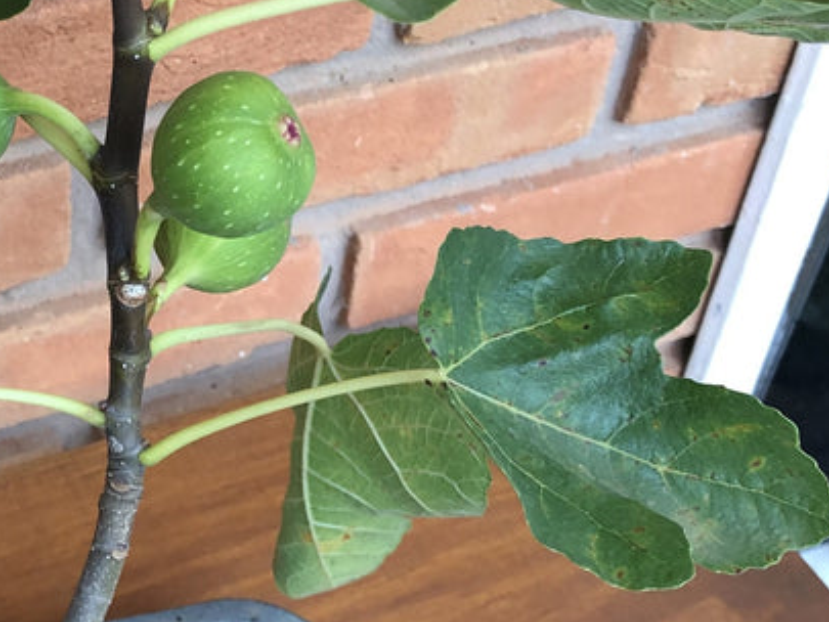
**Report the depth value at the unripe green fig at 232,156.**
607 millimeters

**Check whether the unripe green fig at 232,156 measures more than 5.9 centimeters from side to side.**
no

